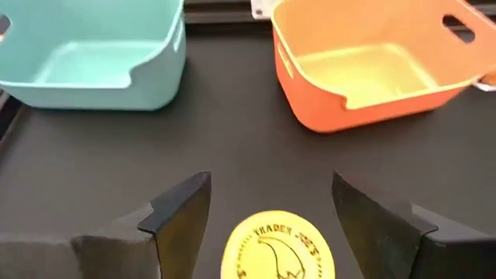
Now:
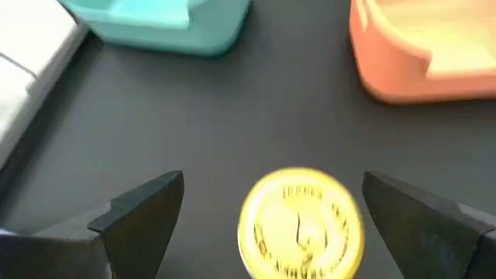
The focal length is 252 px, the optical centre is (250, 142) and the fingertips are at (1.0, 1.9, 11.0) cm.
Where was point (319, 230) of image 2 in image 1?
[294, 260]
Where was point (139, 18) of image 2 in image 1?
[73, 82]
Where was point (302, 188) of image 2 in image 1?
[272, 226]
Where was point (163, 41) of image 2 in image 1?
[101, 102]
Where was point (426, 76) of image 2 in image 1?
[346, 108]
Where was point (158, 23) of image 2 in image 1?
[95, 86]
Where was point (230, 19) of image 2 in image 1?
[170, 75]
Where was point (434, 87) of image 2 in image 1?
[353, 117]
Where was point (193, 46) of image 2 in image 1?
[134, 103]
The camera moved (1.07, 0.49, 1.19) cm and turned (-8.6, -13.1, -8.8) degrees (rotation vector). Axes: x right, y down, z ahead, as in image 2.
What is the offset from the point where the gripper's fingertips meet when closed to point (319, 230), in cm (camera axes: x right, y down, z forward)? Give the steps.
Same point in image 1: (294, 260)
Lens distortion: small
Corrected for the turn = (294, 260) rotated by (8.6, 13.1, 8.8) degrees = (336, 232)
Parallax in x = 336 - 319 = 17 px
Pixels from centre = 336 - 250 = 86 px
Depth = (focal length × move right - pixels from centre × move ahead) / parallax = (252 × 1.07 - 86 × 1.19) / 17 = (269.64 - 102.34) / 17 = 167.3 / 17 = 9.8 cm
Right of the camera = (x - centre x) × depth / focal length = (319 - 250) × 9.8 / 252 = 2.7 cm
Down from the camera = (y - centre y) × depth / focal length = (230 - 142) × 9.8 / 252 = 3.4 cm
From the fingertips = (right, down, depth) - fingertips = (2.7, 3.4, 9.8) - (1.0, 1.9, 11.0) = (1.7, 1.5, -1.2) cm
Would the fingertips close on that exact spot? maybe
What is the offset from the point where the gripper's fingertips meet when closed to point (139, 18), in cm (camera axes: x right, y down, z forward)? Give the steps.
Same point in image 1: (73, 82)
Lens distortion: small
Corrected for the turn = (73, 82) rotated by (8.6, 13.1, 8.8) degrees = (154, 29)
Parallax in x = 154 - 139 = 15 px
Pixels from centre = 154 - 250 = -96 px
Depth = (focal length × move right - pixels from centre × move ahead) / parallax = (252 × 1.07 - (-96) × 1.19) / 15 = (269.64 - (-114.24)) / 15 = 383.88 / 15 = 25.6 cm
Right of the camera ≈ -11.4 cm
Down from the camera ≈ -12.7 cm
From the fingertips = (right, down, depth) - fingertips = (-11.4, -12.7, 25.6) - (1.0, 1.9, 11.0) = (-12.4, -14.6, 14.6) cm
Would the fingertips close on that exact spot? no
